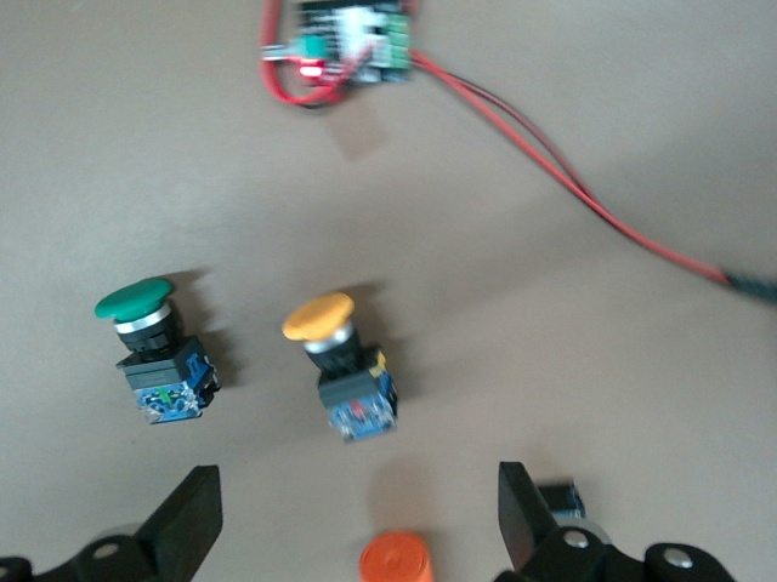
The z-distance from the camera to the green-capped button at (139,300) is 0.247 meters.
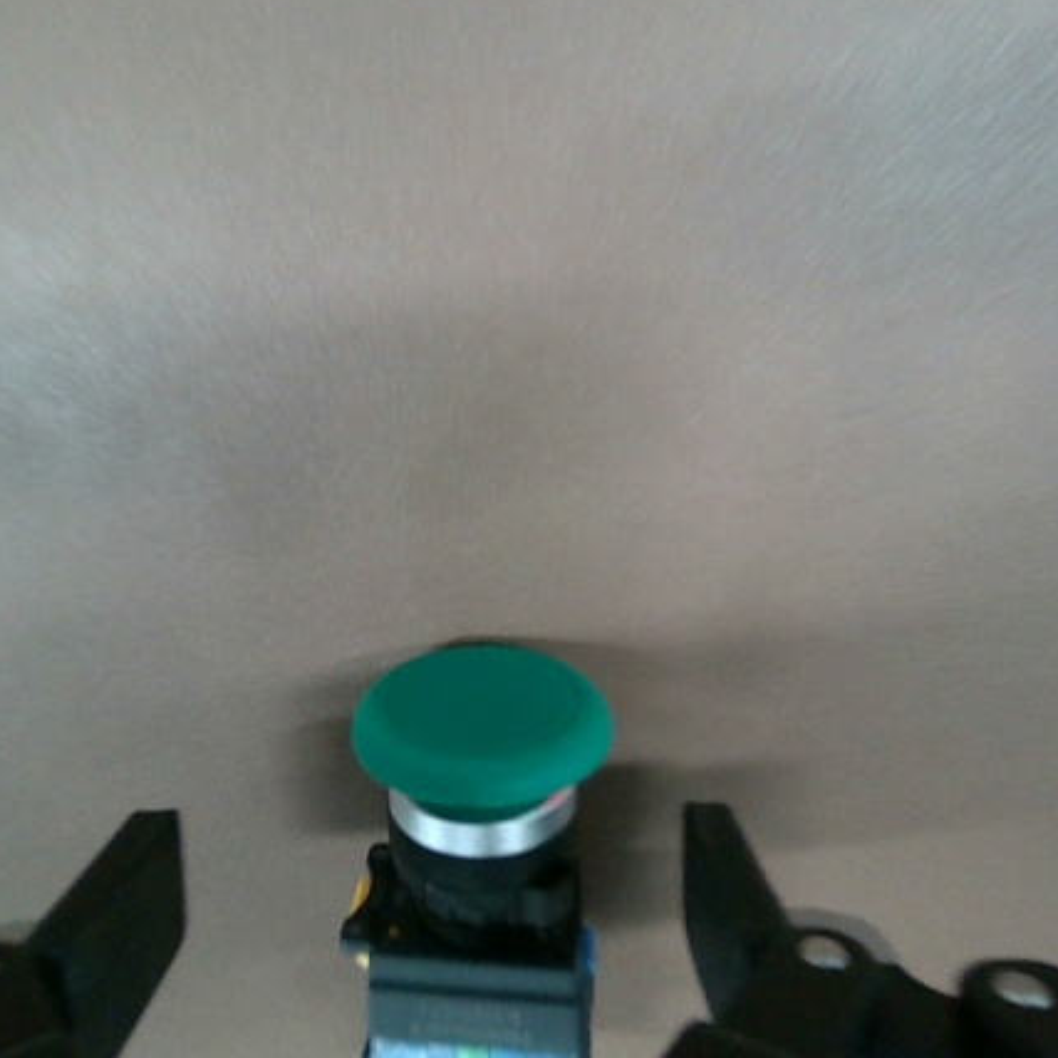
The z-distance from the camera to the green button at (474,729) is 0.141 meters.
